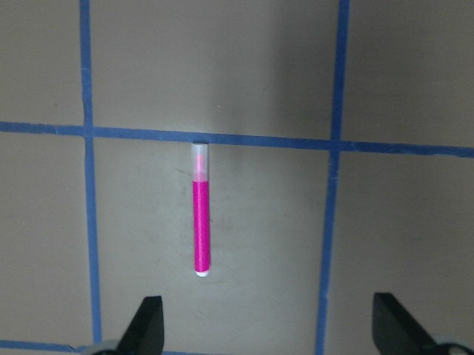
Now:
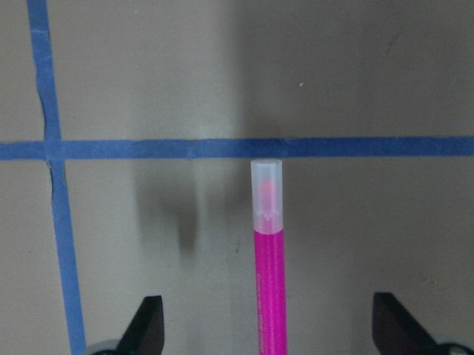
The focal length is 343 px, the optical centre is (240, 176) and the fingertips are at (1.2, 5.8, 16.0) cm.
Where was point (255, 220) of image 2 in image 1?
[193, 175]
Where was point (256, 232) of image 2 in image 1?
[193, 182]
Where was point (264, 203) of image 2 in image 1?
[197, 166]
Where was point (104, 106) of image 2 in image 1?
[117, 108]
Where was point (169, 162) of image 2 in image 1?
[149, 142]
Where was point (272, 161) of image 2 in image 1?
[202, 144]
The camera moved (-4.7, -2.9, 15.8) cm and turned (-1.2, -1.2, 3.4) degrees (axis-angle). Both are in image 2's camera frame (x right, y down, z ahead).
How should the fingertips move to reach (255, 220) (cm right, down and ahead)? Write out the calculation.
Same point in image 1: (193, 175)
Lens distortion: small
With the camera's turn undone = (193, 175) rotated by (1.2, 1.2, -3.4) degrees = (200, 170)
Parallax in x = 200 - 255 = -55 px
Pixels from centre = 200 - 240 = -40 px
Depth = (focal length · move right - pixels from centre · move ahead) / parallax = (343 · (-4.7) - (-40) · 15.8) / (-55) = (-1612.1 - (-632)) / (-55) = -980.1 / (-55) = 17.8 cm
Right of the camera = (x - centre x) · depth / focal length = (255 - 240) · 17.8 / 343 = 0.8 cm
Down from the camera = (y - centre y) · depth / focal length = (220 - 176) · 17.8 / 343 = 2.3 cm
Offset = (right, down, depth) - fingertips = (0.8, 2.3, 17.8) - (1.2, 5.8, 16.0) = (-0.4, -3.5, 1.8) cm
Between the fingers? no
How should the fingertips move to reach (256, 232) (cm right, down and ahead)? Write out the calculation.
Same point in image 1: (193, 182)
Lens distortion: small
With the camera's turn undone = (193, 182) rotated by (1.2, 1.2, -3.4) degrees = (201, 177)
Parallax in x = 201 - 256 = -55 px
Pixels from centre = 201 - 240 = -39 px
Depth = (focal length · move right - pixels from centre · move ahead) / parallax = (343 · (-4.7) - (-39) · 15.8) / (-55) = (-1612.1 - (-616.2)) / (-55) = -995.9 / (-55) = 18.1 cm
Right of the camera = (x - centre x) · depth / focal length = (256 - 240) · 18.1 / 343 = 0.8 cm
Down from the camera = (y - centre y) · depth / focal length = (232 - 176) · 18.1 / 343 = 3.0 cm
Offset = (right, down, depth) - fingertips = (0.8, 3.0, 18.1) - (1.2, 5.8, 16.0) = (-0.4, -2.8, 2.1) cm
Between the fingers? no
